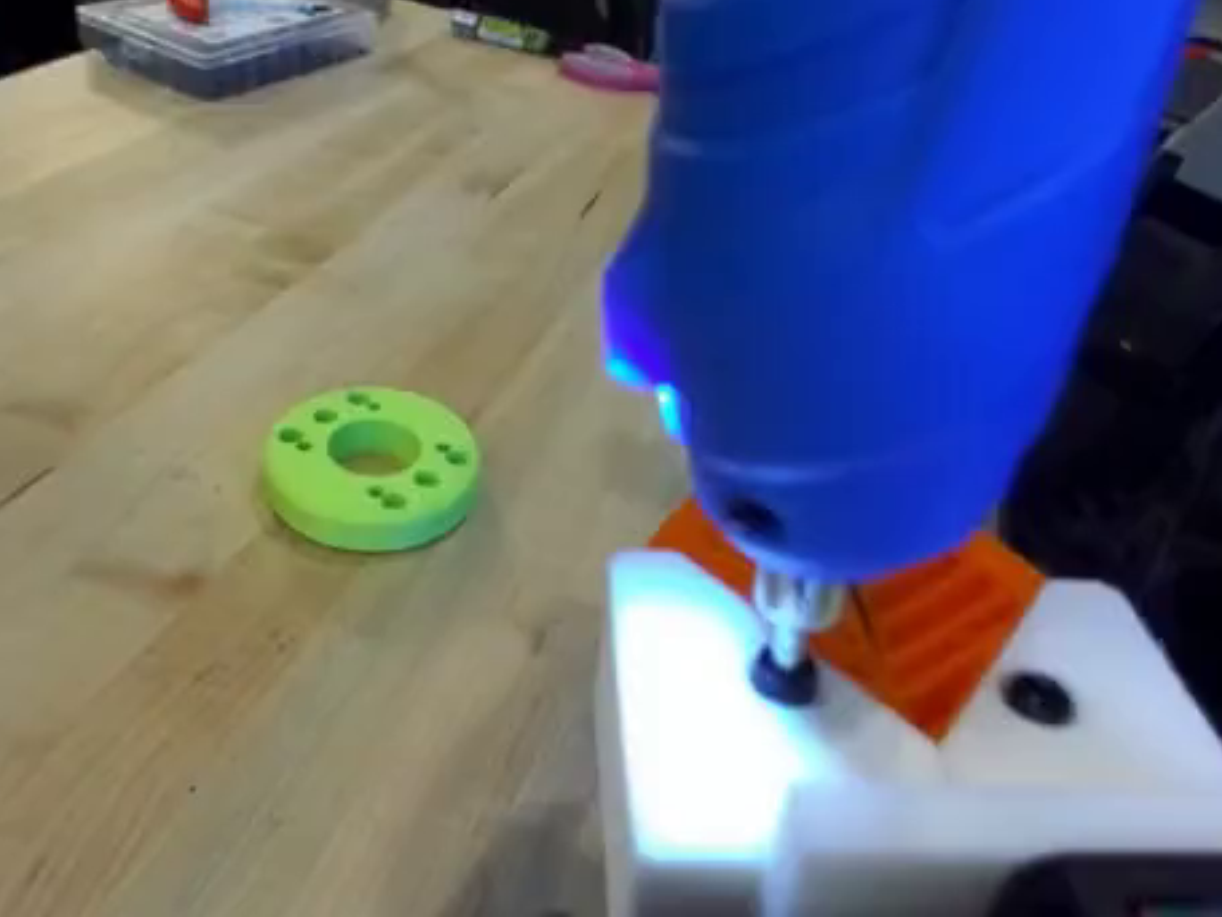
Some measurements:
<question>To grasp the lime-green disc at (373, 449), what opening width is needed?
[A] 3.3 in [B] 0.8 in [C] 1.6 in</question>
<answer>A</answer>
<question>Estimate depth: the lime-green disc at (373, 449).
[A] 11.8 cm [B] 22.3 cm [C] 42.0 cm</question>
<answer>C</answer>
